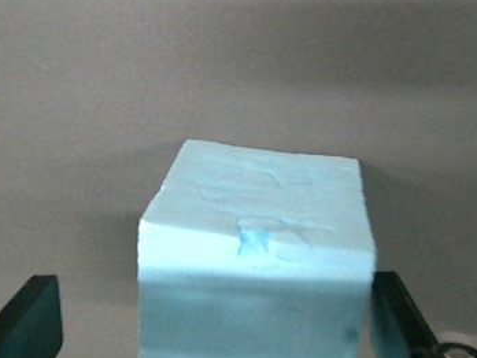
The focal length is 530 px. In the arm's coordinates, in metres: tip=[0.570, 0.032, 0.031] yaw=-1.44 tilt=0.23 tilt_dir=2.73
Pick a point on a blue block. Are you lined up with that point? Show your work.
Blue block: pixel (257, 246)
Going straight down, the gripper lands at: (217, 308)
Error right in the picture ≈ 0.015 m
Error up in the picture ≈ 0.039 m
Picture right, in the arm's axes = (cos(yaw), sin(yaw)) = (cos(-1.44), sin(-1.44)) = (0.130, -0.991)
Picture up, in the arm's axes = (-sin(yaw), cos(yaw)) = (0.991, 0.130)
Move = error right × picture right + error up × picture up = 0.015 × (0.130, -0.991) + 0.039 × (0.991, 0.130) = (0.041, -0.010) m
Target = tip + move = (0.570, 0.032) + (0.041, -0.010) = (0.611, 0.022) m
Distance to move = √(0.041² + (-0.010)²) = 0.042 m
Lined up (within 0.02 m)? 0.042 ≥ 0.02, so no
